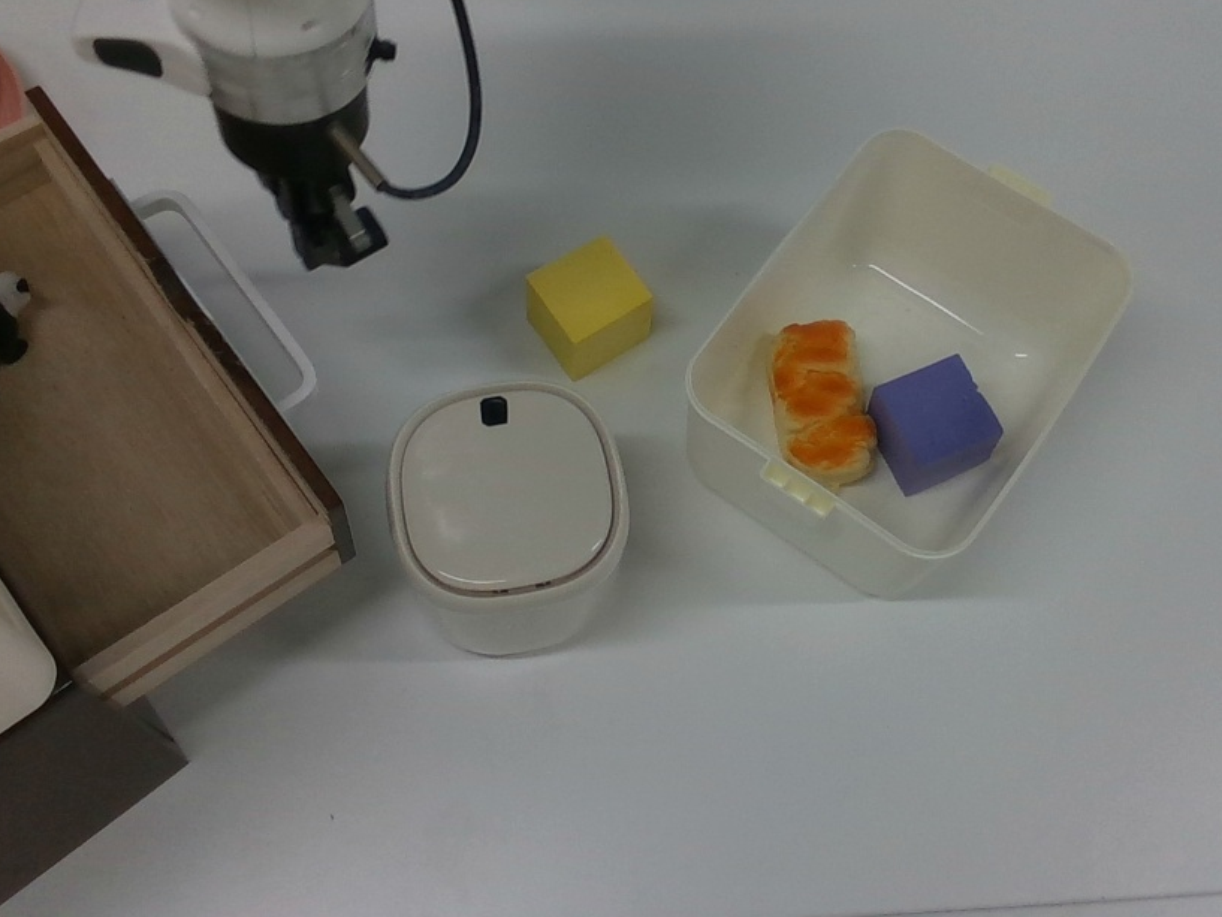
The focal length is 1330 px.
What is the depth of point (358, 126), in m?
0.644
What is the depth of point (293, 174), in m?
0.646
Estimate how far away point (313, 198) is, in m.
0.675
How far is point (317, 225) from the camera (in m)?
0.732
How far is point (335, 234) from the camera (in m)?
0.689
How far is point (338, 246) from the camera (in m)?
0.679
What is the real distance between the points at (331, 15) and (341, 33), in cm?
1.4
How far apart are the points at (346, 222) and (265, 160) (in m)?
0.056
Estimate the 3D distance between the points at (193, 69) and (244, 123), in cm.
4.2
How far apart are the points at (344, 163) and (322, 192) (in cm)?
2.0
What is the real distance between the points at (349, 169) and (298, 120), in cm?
5.4
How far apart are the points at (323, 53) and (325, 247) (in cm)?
15.7
